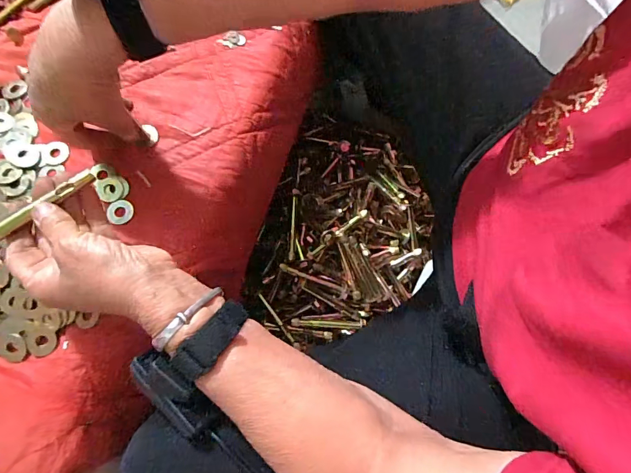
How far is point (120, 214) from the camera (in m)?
0.356
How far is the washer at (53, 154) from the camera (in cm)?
37.0
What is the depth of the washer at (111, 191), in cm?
36.3
